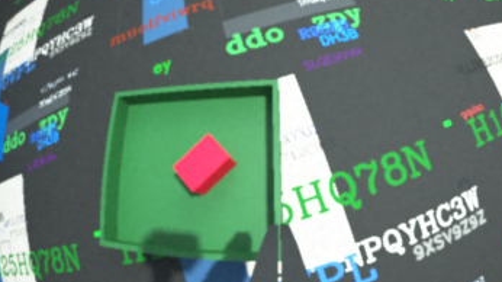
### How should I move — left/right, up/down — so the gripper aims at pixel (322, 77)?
39 millimetres right, 50 millimetres up.

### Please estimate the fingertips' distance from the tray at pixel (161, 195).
130 millimetres.

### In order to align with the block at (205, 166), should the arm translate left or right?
Left.

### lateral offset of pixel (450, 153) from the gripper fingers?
152 millimetres right.

